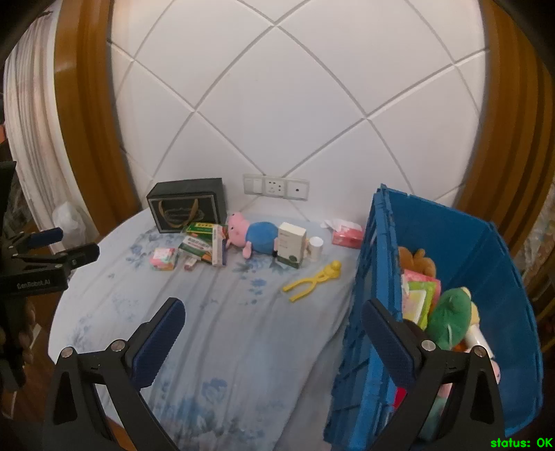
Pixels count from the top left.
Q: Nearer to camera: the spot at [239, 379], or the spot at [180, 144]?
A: spot at [239, 379]
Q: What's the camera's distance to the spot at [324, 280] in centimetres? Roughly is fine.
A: 63
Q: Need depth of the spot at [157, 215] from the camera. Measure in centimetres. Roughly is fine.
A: 73
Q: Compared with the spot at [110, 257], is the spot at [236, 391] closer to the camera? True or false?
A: True
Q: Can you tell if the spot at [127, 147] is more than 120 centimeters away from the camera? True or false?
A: False
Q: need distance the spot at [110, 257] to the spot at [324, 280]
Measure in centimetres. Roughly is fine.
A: 83
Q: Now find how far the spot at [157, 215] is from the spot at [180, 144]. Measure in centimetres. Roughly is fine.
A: 30
